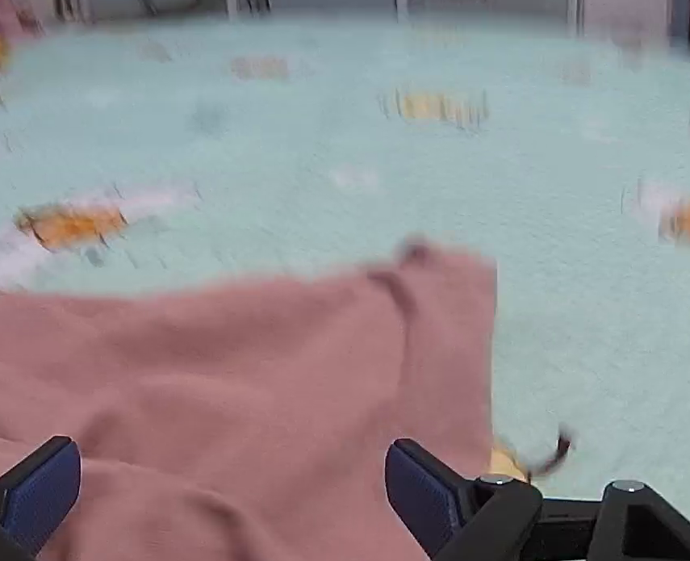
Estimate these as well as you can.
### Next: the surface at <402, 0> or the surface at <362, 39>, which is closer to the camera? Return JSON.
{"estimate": "surface at <362, 39>"}

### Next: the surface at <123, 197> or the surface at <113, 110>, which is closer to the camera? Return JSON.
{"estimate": "surface at <123, 197>"}

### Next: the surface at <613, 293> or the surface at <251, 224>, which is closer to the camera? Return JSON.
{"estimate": "surface at <613, 293>"}

